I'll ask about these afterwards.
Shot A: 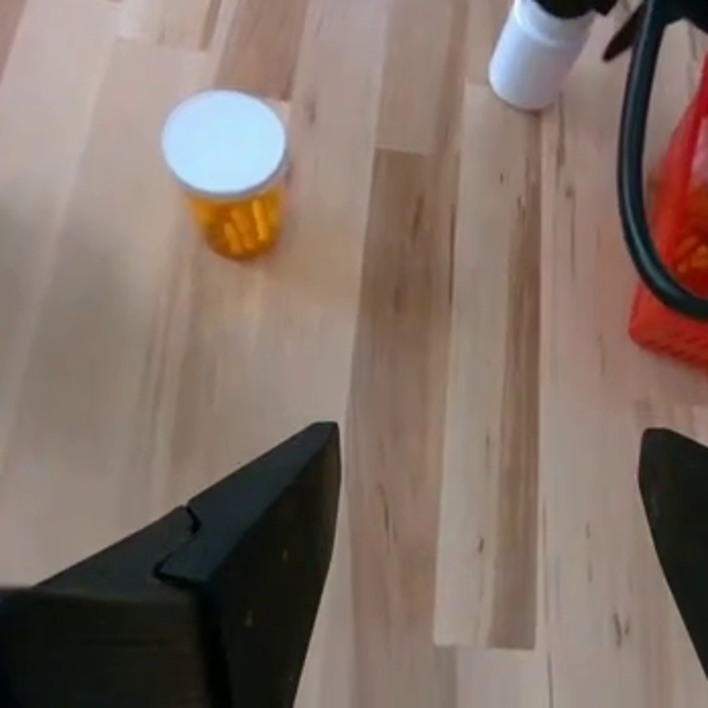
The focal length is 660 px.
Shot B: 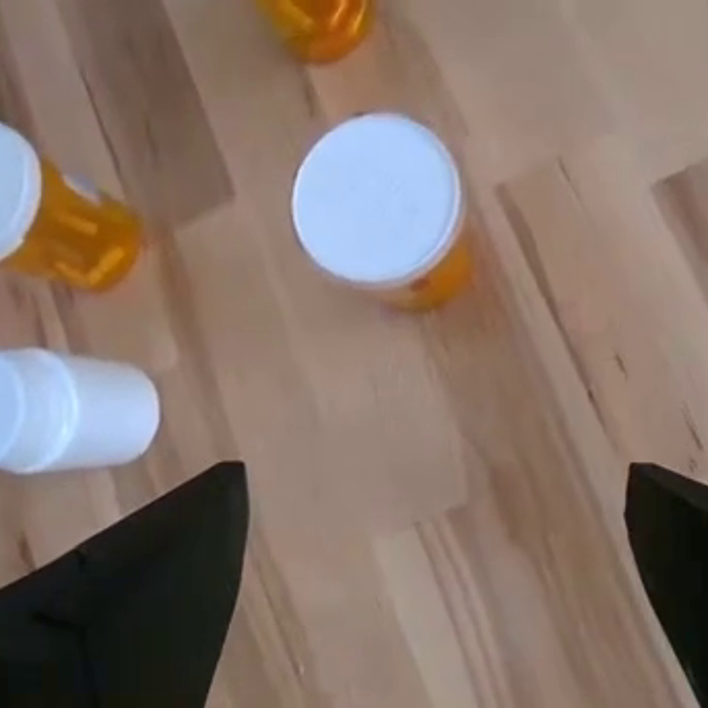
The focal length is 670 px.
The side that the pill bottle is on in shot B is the left.
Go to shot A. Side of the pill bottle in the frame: left.
